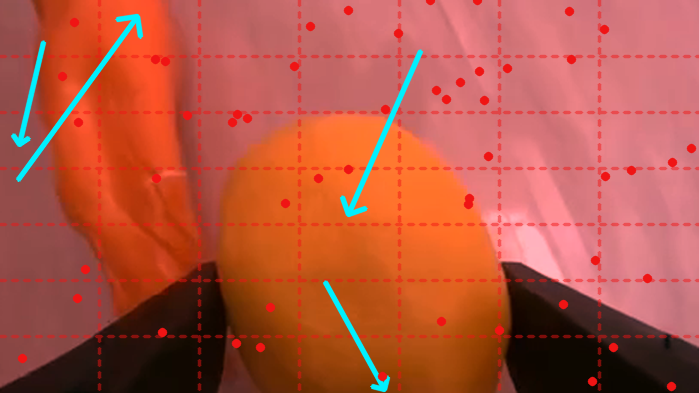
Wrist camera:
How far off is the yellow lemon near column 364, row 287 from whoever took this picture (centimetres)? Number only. 8.5
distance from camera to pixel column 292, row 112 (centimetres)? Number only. 14.9
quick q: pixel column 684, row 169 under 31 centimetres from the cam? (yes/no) Yes.
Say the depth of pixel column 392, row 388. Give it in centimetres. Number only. 8.4
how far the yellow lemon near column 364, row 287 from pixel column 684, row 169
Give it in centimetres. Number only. 8.8
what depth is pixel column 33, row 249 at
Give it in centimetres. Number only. 15.3
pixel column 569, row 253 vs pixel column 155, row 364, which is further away pixel column 569, row 253
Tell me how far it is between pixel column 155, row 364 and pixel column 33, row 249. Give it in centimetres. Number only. 10.8
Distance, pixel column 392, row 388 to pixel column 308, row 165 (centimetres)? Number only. 3.8
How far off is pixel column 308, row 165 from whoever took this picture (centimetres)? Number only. 9.3
